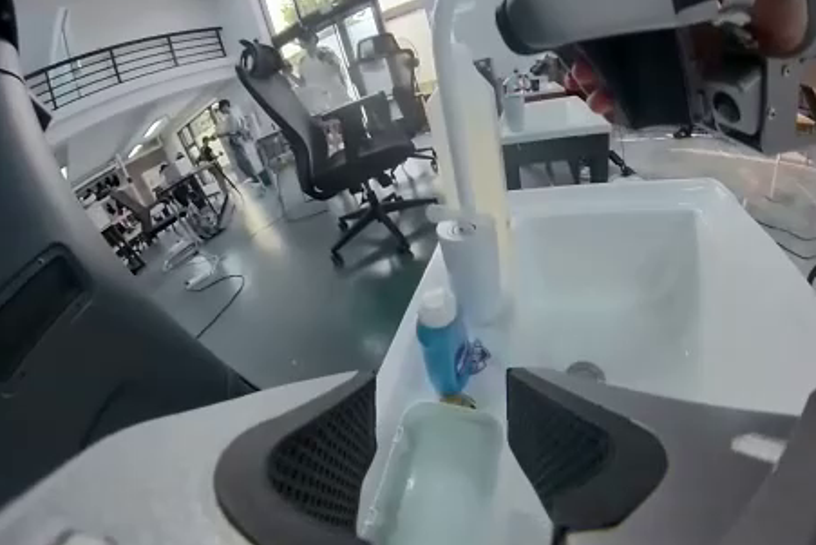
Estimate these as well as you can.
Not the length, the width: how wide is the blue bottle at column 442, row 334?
3.4 centimetres
